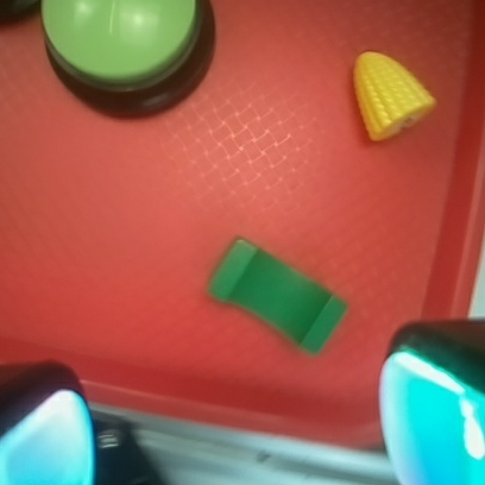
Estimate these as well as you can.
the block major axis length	64 millimetres
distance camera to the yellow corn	185 millimetres
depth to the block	197 millimetres
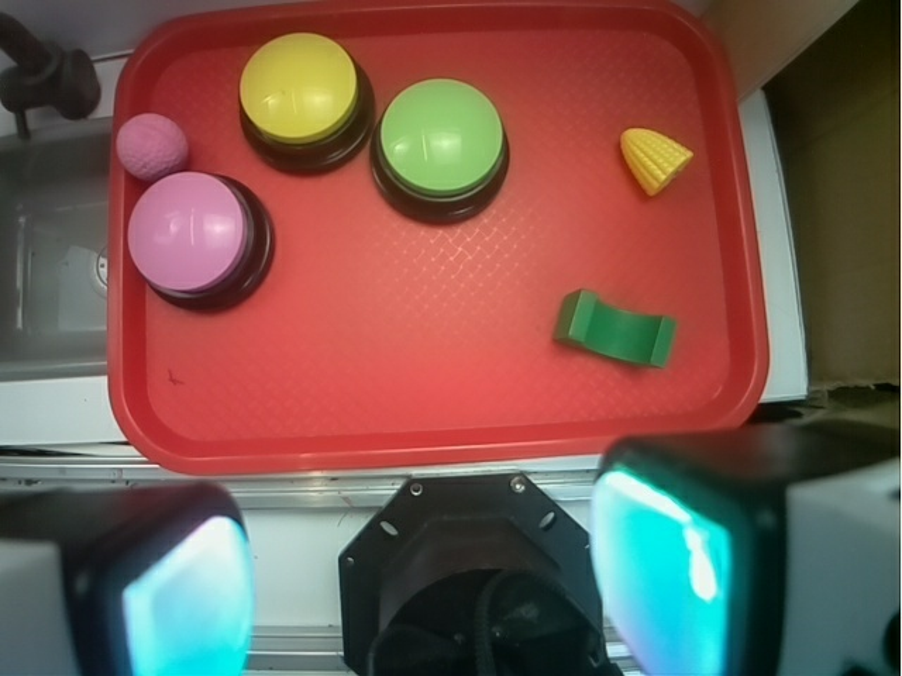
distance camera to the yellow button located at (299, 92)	267 millimetres
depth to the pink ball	271 millimetres
